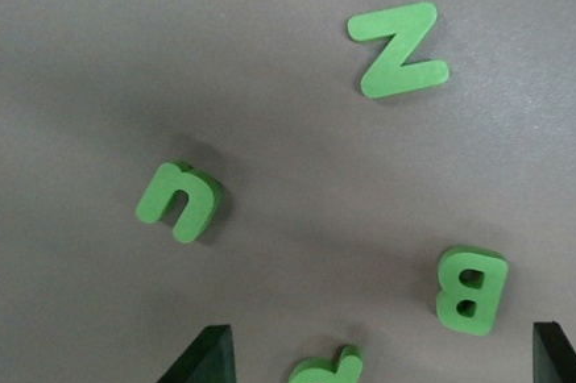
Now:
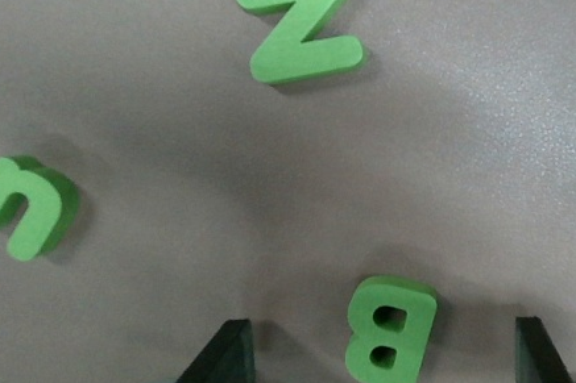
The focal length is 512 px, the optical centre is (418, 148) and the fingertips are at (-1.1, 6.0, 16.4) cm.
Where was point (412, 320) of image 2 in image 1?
[489, 279]
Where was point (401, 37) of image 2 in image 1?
[475, 58]
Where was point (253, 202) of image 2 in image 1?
[361, 189]
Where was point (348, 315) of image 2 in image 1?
[439, 276]
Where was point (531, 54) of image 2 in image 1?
out of view
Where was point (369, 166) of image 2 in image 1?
[452, 159]
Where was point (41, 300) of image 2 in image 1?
[195, 273]
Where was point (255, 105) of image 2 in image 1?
[362, 114]
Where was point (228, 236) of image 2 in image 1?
[341, 217]
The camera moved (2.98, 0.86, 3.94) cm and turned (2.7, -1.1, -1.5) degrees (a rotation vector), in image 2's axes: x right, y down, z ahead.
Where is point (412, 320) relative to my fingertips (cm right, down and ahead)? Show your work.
Same point in image 1: (489, 279)
Lens distortion: small
Without the rotation = (489, 279) rotated by (-2.7, 1.1, 1.5) degrees = (496, 307)
Shift in x = 496 - 412 = 84 px
Pixels from centre = 496 - 418 = 78 px
Depth = (focal length * move right - pixels from centre * move ahead) / shift = (512 * 2.98 - 78 * 3.94) / 84 = (1525.76 - 307.32) / 84 = 1218.44 / 84 = 14.5 cm
Right of the camera = (x - centre x) * depth / focal length = (412 - 418) * 14.5 / 512 = -0.2 cm
Down from the camera = (y - centre y) * depth / focal length = (320 - 148) * 14.5 / 512 = 4.9 cm
Offset = (right, down, depth) - fingertips = (-0.2, 4.9, 14.5) - (-1.1, 6.0, 16.4) = (0.9, -1.1, -1.9) cm
Between the fingers? maybe
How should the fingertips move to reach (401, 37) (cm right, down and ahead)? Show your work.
Same point in image 1: (475, 58)
Lens distortion: small
Without the rotation = (475, 58) rotated by (-2.7, 1.1, 1.5) degrees = (487, 84)
Shift in x = 487 - 401 = 86 px
Pixels from centre = 487 - 418 = 69 px
Depth = (focal length * move right - pixels from centre * move ahead) / shift = (512 * 2.98 - 69 * 3.94) / 86 = (1525.76 - 271.86) / 86 = 1253.9 / 86 = 14.6 cm
Right of the camera = (x - centre x) * depth / focal length = (401 - 418) * 14.6 / 512 = -0.5 cm
Down from the camera = (y - centre y) * depth / focal length = (37 - 148) * 14.6 / 512 = -3.2 cm
Offset = (right, down, depth) - fingertips = (-0.5, -3.2, 14.6) - (-1.1, 6.0, 16.4) = (0.6, -9.2, -1.8) cm
Between the fingers? no
